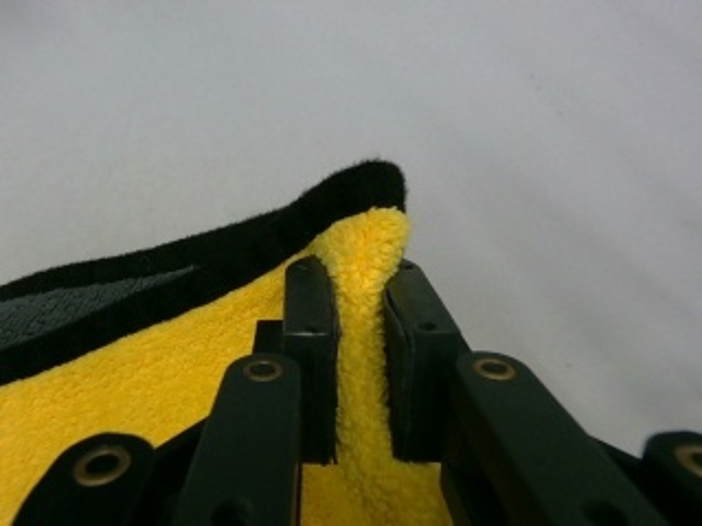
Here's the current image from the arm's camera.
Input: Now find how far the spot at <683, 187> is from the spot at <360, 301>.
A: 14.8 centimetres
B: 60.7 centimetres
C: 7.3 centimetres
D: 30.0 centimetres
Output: A: 14.8 centimetres
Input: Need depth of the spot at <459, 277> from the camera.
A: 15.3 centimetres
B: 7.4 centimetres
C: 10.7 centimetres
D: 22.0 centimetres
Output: A: 15.3 centimetres
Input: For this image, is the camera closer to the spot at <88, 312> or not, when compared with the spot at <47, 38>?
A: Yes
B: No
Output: A: Yes
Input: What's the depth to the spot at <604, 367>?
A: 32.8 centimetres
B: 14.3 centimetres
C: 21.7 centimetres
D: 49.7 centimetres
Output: B: 14.3 centimetres
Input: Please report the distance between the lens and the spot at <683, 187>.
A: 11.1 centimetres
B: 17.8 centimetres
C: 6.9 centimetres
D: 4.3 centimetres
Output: B: 17.8 centimetres
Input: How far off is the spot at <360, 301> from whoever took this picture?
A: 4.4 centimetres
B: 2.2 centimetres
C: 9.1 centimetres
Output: C: 9.1 centimetres
